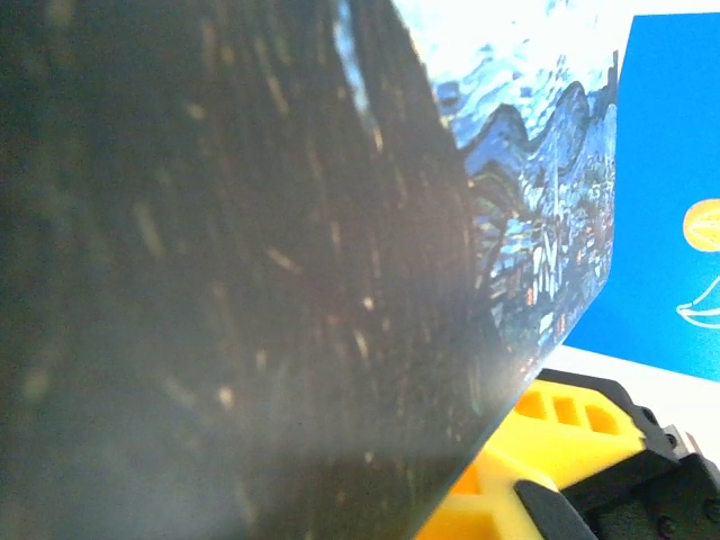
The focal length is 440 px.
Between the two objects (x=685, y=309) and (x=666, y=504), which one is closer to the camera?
(x=666, y=504)

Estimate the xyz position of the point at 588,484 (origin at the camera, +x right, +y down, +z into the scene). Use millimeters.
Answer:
(74, 70, 143)

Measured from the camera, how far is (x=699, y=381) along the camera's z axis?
552 millimetres

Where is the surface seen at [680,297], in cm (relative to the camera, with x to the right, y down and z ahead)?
(39.7, 3.5, 54.4)

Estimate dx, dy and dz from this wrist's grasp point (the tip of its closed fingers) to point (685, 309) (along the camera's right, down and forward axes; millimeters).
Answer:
(402, 16, 450)

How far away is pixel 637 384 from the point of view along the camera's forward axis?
0.58 meters

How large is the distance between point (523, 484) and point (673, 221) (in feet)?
1.97

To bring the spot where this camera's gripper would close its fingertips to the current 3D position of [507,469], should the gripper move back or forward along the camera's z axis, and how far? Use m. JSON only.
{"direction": "back", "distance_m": 0.028}

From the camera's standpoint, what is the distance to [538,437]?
5.01 inches

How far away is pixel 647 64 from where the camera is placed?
20.41 inches

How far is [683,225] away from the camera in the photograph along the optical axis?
530mm

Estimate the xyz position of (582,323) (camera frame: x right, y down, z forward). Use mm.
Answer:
(302, 74, 600)

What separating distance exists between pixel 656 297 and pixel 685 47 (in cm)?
29.4

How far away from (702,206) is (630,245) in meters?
0.09

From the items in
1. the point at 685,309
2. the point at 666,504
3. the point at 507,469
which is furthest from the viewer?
the point at 685,309

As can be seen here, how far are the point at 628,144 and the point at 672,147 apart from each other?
4.6 cm

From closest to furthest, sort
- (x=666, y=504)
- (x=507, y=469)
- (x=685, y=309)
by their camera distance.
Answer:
(x=507, y=469) → (x=666, y=504) → (x=685, y=309)

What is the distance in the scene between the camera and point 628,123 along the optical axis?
0.54 m

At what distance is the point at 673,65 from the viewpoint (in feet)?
1.67

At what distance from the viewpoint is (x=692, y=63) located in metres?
0.50

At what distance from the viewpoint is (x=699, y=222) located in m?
0.52

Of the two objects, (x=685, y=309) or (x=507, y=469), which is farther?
(x=685, y=309)

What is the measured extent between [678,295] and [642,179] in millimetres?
151

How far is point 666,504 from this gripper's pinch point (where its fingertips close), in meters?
0.11

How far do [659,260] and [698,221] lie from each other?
60mm
